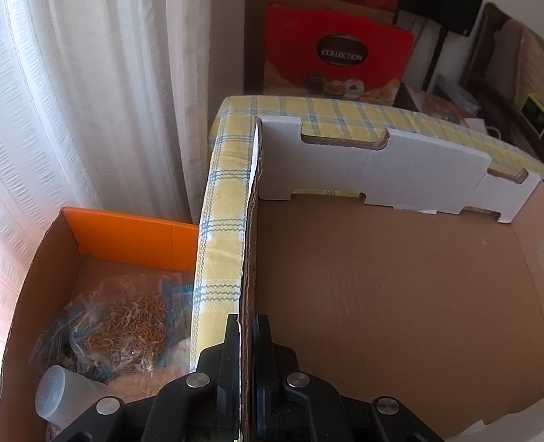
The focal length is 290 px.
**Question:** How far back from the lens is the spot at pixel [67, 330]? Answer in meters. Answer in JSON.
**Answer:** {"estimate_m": 0.226}

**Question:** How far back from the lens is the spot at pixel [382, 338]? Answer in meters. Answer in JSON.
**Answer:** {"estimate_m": 0.142}

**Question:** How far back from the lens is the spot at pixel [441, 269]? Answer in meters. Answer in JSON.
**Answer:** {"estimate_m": 0.172}

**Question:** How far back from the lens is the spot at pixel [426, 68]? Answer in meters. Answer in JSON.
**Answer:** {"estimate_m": 0.872}

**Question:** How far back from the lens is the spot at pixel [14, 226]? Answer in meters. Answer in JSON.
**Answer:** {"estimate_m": 0.204}

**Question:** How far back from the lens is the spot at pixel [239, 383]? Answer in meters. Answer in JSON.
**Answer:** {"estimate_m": 0.074}

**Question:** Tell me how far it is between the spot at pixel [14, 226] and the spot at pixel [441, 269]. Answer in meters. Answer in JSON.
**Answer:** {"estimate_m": 0.377}

